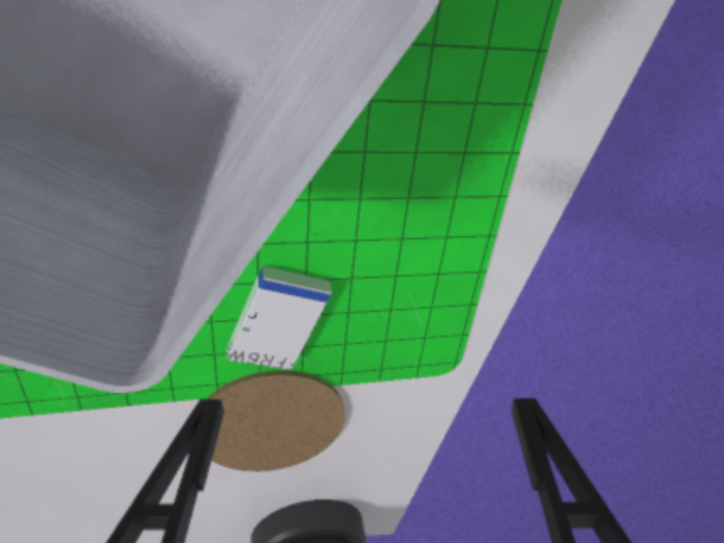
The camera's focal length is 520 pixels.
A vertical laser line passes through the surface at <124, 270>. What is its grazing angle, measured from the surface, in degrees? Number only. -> 0
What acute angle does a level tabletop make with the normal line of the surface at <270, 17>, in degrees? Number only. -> 90
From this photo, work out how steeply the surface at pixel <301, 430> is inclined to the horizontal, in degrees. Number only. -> 0
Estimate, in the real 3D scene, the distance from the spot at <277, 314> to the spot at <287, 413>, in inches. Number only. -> 3.6
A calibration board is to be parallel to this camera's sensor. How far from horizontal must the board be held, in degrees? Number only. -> 40
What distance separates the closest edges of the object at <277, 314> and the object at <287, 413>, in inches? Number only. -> 0.5
